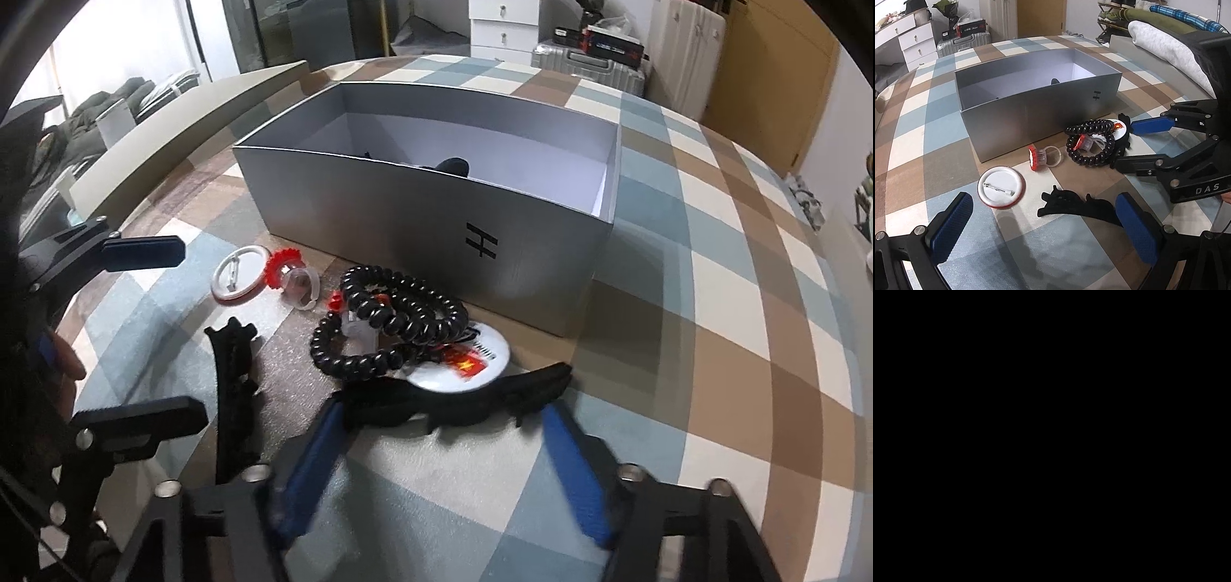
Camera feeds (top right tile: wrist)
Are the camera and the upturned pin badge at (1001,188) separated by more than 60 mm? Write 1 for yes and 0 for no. 1
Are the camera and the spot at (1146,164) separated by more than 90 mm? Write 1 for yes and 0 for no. 1
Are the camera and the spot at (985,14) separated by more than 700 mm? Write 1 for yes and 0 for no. 1
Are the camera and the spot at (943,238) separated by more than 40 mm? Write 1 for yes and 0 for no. 1
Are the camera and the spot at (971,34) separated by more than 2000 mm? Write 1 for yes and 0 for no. 0
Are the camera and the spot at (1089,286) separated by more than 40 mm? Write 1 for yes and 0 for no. 1
